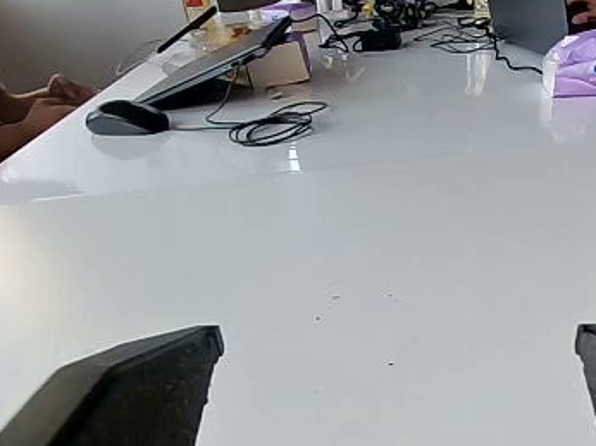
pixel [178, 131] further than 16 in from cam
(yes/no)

Yes.

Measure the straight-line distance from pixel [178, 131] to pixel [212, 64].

156 mm.

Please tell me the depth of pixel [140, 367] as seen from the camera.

75 mm.

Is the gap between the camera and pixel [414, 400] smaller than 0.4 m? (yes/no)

Yes.

